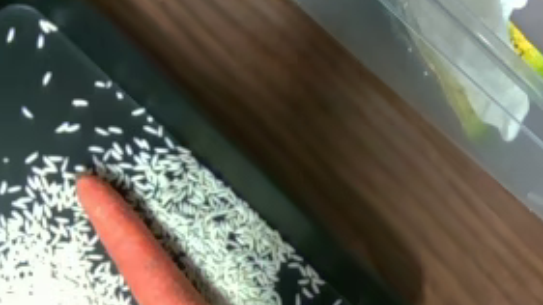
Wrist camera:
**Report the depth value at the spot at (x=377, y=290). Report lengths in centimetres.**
I'd say 29 centimetres.

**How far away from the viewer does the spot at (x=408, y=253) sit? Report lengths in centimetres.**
Roughly 33 centimetres.

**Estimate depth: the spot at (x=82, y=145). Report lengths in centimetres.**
Close to 29 centimetres.

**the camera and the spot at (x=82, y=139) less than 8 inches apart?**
No.

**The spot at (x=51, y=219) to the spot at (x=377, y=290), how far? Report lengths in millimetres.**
~155 millimetres

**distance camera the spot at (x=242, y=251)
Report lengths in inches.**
About 12 inches.

